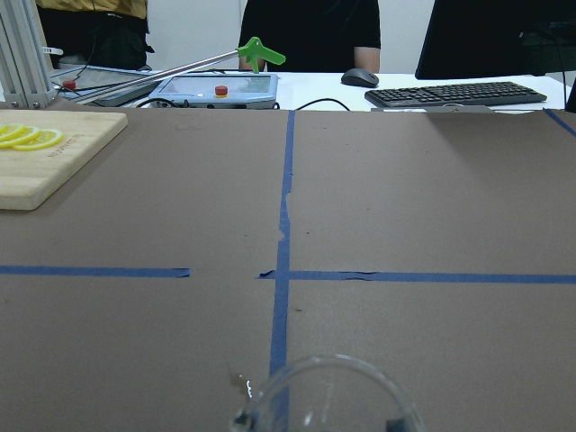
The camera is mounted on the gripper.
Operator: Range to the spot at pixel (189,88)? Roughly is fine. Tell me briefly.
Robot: Approximately 101 centimetres.
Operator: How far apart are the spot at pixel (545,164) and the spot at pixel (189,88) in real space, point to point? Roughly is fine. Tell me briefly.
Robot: Straight line: 79 centimetres.
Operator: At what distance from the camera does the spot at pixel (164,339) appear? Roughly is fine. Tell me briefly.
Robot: About 26 centimetres.
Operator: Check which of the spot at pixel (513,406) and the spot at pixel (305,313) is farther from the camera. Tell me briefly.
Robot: the spot at pixel (305,313)
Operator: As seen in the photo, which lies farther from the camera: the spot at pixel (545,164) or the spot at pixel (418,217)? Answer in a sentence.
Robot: That's the spot at pixel (545,164).
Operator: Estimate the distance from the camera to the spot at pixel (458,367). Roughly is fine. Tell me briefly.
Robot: Estimated at 25 centimetres.
